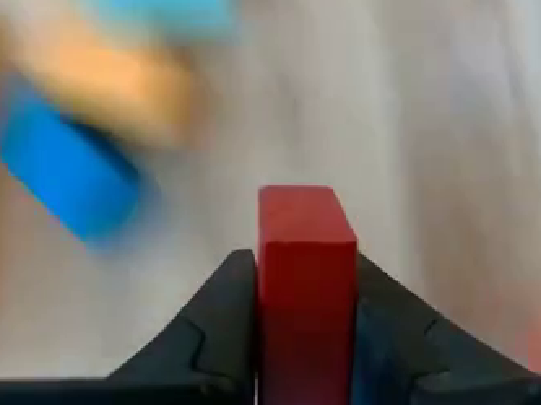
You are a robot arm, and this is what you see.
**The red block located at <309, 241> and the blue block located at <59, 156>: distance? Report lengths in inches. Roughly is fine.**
The estimated distance from the blue block located at <59, 156> to the red block located at <309, 241> is 6 inches.

